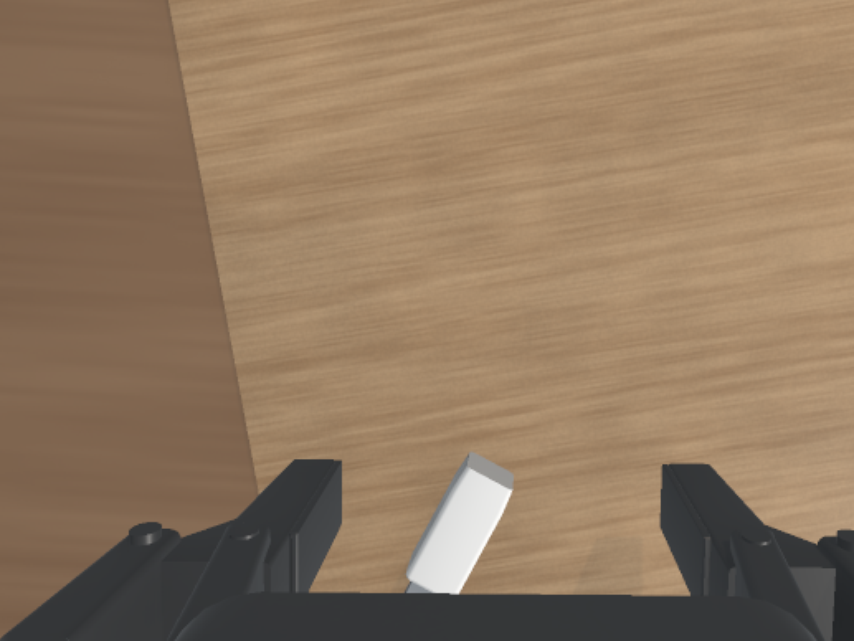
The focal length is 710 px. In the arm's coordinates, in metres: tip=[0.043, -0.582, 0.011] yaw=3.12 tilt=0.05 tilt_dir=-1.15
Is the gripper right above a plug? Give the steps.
Plug: at (460, 527)
Spot straight below the gripper: (504, 460)
Offset right in the picture ≈ -0.010 m
Offset up in the picture ≈ -0.010 m
Picture right, in the arm's axes = (cos(yaw), sin(yaw)) = (cos(3.12), sin(3.12)) = (-1.000, 0.022)
Picture up, in the arm's axes = (-sin(yaw), cos(yaw)) = (-0.022, -1.000)
Move = offset right · picture right + offset up · picture up = -0.010 · (-1.000, 0.022) + (-0.010) · (-0.022, -1.000) = (0.010, 0.010) m
Goal = tip + move = (0.043, -0.582) + (0.010, 0.010) = (0.053, -0.572) m
Distance to move = √(0.010² + 0.010²) = 0.014 m
Lined up (within 0.02 m)? 0.014 < 0.02, so yes
